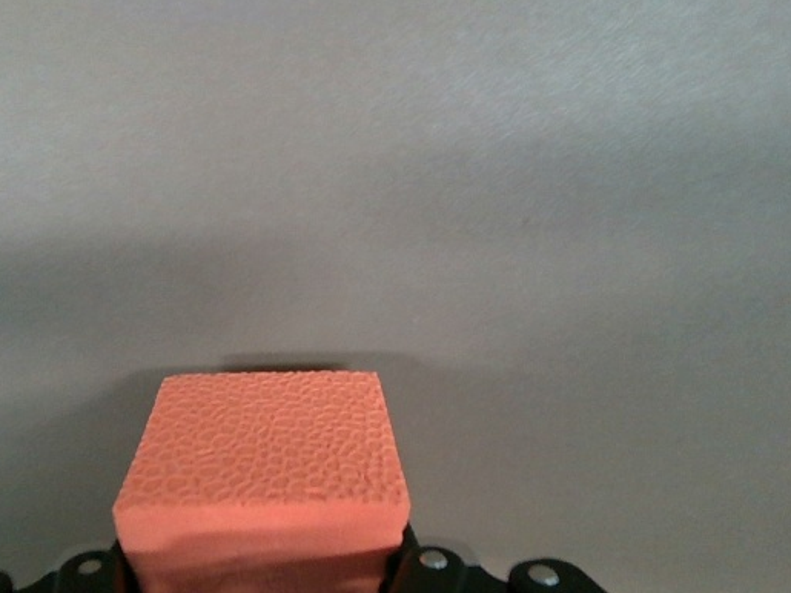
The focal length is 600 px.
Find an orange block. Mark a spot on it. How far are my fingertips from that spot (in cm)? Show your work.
Where the fingertips would meet: pixel (273, 504), depth ≈ 16.4 cm
Orange block: pixel (263, 507), depth ≈ 11.3 cm
Ahead = object depth − fingertip depth = 11.3 − 16.4 = -5.1 cm
Right of the fingertips ≈ 0.1 cm
Down from the fingertips ≈ -1.8 cm
Straight-line distance = √(ahead² + right² + down²) = √((-5.1)² + 0.1² + (-1.8)²) = 5.4 cm
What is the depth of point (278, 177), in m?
0.181
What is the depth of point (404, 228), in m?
0.186
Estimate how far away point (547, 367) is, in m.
0.194
